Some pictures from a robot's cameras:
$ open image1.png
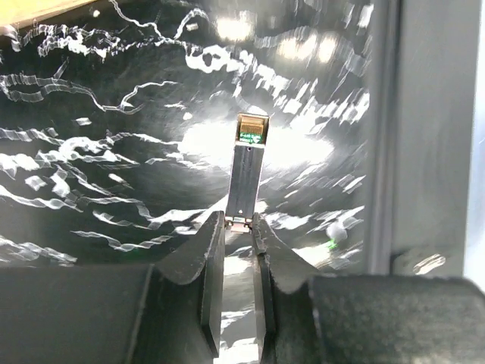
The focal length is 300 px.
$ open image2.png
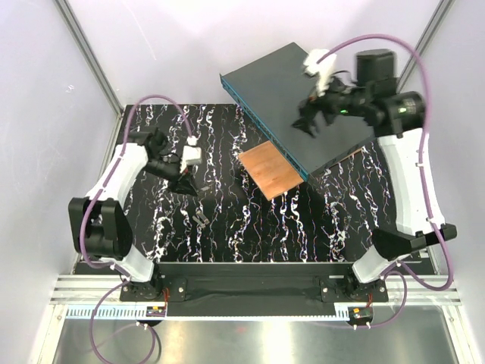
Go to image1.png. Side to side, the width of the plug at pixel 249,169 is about 13 millimetres.
